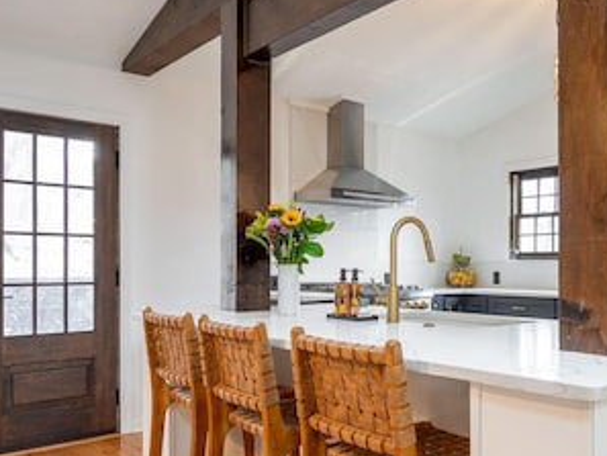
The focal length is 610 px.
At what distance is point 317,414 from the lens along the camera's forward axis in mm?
1653

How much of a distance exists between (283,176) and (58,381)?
225 centimetres

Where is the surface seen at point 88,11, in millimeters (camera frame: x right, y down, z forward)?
(-1193, -1245, 3927)

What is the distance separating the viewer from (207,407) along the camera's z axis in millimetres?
2276

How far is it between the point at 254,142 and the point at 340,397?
1904 mm

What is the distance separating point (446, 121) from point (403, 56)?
1.37 meters

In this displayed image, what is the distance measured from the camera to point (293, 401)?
214 centimetres

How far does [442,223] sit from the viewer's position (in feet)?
20.8

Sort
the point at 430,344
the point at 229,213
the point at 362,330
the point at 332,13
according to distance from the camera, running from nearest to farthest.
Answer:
the point at 430,344
the point at 362,330
the point at 332,13
the point at 229,213

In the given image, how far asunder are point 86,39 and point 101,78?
0.29 m

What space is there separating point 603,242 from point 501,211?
4696 mm

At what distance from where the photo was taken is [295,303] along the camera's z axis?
113 inches

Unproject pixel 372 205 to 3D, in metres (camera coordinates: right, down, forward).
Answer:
(0.66, -0.20, 5.59)

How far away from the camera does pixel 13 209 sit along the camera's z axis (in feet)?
13.4

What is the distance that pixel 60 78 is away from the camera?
168 inches

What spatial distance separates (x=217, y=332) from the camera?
2065mm

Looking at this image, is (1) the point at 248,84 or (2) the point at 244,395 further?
(1) the point at 248,84

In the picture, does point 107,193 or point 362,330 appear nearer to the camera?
point 362,330

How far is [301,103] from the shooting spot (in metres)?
5.42

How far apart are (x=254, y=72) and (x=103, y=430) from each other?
8.51ft

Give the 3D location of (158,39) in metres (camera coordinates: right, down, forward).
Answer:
(-0.84, -1.13, 4.03)

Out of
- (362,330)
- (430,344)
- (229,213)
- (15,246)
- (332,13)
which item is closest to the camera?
(430,344)

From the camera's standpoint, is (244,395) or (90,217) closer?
(244,395)
